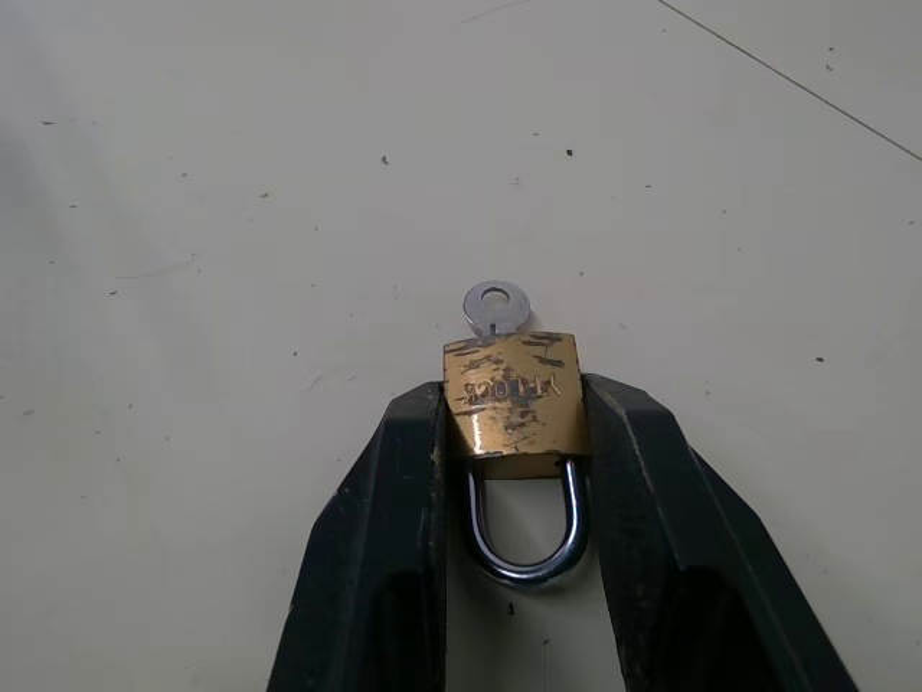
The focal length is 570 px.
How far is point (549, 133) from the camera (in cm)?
15.7
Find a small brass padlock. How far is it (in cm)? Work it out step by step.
Pixel: (513, 385)
Opposite edges: (452, 440), (585, 424)
Size in the image = √((585 - 452)² + (440 - 424)²) = 134 px
Real size ≈ 2.2 cm
Distance = focal length · real size / size in the image = 570 · 2.2 / 134 = 9.4 cm
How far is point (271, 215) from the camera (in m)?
0.139
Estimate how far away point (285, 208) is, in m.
0.140
